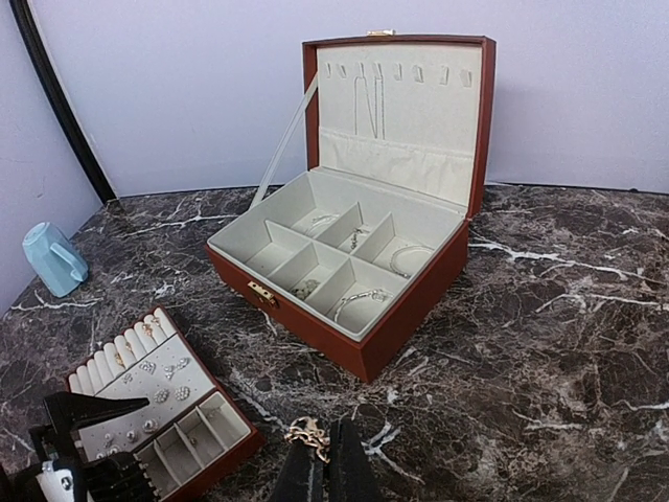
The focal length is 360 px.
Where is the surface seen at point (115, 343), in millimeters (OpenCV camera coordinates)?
(-236, 103, 349)

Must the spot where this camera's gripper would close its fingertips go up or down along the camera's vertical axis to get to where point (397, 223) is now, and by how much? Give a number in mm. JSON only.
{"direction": "up", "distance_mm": 84}

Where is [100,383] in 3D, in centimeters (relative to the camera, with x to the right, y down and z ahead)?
(-23.3, 13.7, 30.7)

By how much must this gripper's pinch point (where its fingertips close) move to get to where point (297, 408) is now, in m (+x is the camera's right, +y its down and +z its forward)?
(-0.023, 0.080, 0.189)

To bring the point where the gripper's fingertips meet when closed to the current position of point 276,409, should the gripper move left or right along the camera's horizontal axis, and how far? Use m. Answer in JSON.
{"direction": "left", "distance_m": 0.042}

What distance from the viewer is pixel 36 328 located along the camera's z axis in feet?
1.436

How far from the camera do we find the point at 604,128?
0.375 m

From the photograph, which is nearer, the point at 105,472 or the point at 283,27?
the point at 105,472

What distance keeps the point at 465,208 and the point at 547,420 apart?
21.3 centimetres

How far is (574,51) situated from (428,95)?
23.6cm

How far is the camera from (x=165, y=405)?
27.8 centimetres

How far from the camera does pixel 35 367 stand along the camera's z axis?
37.3 centimetres

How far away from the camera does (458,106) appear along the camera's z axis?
307mm

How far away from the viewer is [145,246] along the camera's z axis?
53.5 cm

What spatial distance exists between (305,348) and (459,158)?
0.237m

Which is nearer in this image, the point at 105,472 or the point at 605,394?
the point at 105,472

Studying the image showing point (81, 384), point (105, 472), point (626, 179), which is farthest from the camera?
point (626, 179)

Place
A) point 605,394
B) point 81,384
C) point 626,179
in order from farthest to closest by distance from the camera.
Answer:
point 626,179 → point 81,384 → point 605,394

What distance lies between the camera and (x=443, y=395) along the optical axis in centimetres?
26.2

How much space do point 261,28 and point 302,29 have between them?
0.062 m

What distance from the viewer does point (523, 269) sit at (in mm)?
339

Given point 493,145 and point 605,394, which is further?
point 493,145

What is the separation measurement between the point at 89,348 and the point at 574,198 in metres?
0.673

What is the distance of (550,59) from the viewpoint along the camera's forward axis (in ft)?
1.147

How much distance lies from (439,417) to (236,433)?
0.161 m

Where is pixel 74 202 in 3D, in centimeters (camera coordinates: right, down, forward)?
(-59.5, -11.8, 70.6)

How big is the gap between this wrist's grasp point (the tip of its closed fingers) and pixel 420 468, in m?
0.180
